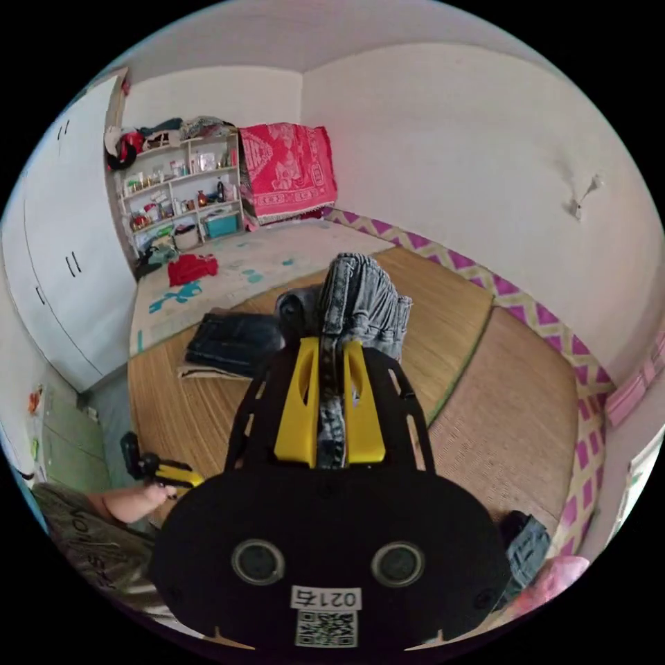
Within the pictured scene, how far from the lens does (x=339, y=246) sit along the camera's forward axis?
1533 millimetres

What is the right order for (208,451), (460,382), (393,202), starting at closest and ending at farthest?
(208,451), (460,382), (393,202)

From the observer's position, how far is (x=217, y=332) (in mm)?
690

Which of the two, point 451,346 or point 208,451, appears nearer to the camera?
point 208,451

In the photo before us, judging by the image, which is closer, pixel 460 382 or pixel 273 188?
pixel 460 382

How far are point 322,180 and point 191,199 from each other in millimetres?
1366

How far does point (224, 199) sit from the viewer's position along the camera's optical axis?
60.43 inches

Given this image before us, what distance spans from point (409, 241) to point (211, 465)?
195.7 centimetres

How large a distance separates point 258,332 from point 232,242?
1.423m

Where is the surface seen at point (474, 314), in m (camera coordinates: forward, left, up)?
(1.026, -0.850, 0.142)

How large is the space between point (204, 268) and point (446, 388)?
158.0 cm

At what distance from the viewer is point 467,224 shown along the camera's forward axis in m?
1.147

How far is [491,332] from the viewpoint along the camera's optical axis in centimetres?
93.6

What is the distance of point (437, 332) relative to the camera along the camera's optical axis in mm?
893

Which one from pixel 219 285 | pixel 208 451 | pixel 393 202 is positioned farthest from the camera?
pixel 393 202

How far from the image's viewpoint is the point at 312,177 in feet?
5.407

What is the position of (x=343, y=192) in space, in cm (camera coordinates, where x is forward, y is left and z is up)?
(178.0, -8.9, 154.1)

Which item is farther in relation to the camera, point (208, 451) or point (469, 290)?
point (469, 290)

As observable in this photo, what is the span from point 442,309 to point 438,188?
1.031 metres

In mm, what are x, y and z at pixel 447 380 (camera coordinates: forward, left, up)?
(708, -450, -173)

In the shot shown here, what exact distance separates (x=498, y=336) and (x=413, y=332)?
58.6 centimetres

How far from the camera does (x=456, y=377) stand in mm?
721

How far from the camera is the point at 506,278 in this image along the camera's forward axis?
1.102 meters
